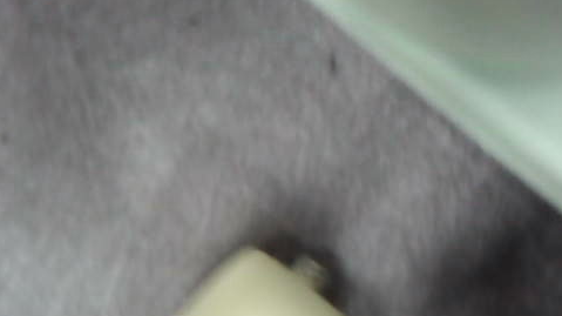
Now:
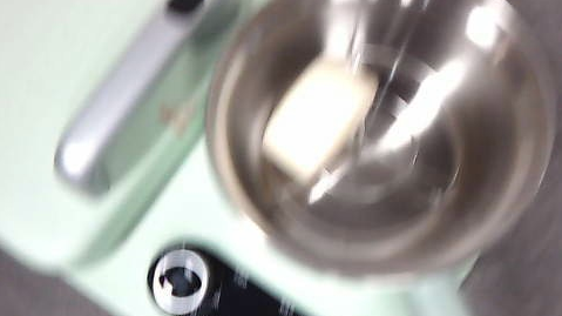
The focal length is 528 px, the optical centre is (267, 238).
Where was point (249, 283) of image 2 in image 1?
out of view
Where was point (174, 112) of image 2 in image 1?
out of view
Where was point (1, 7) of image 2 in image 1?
out of view
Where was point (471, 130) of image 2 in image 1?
out of view
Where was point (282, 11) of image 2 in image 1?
out of view
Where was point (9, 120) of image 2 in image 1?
out of view
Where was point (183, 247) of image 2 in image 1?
out of view
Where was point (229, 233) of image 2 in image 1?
out of view
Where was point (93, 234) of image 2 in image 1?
out of view
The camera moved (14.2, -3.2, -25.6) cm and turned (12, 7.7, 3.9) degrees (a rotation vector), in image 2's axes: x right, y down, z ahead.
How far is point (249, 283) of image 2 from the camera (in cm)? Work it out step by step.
Match in image 1: out of view, so can't triangulate
Depth: about 32.2 cm
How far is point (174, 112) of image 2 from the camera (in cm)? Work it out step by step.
Match in image 1: out of view, so can't triangulate
Depth: about 29.9 cm
